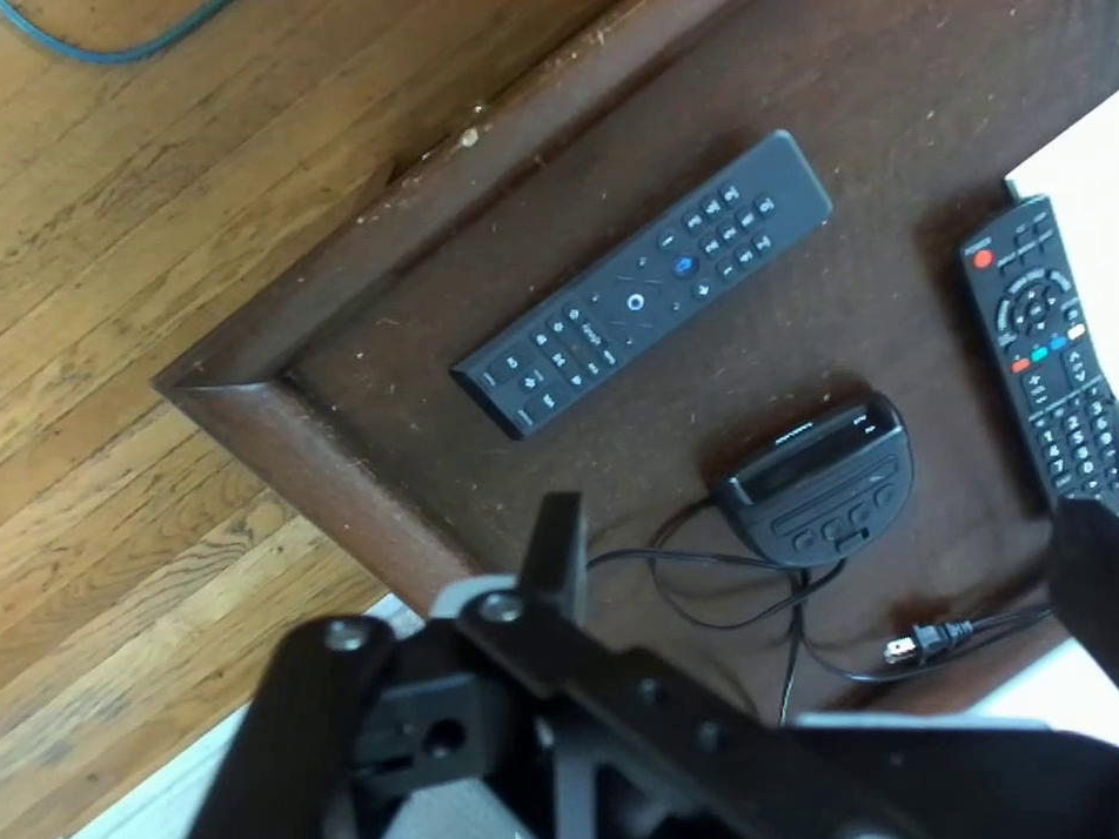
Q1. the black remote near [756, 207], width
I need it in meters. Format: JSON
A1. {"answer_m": 0.04}

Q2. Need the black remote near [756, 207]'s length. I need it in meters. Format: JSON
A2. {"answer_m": 0.18}

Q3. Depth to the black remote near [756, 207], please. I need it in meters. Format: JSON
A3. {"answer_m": 0.37}

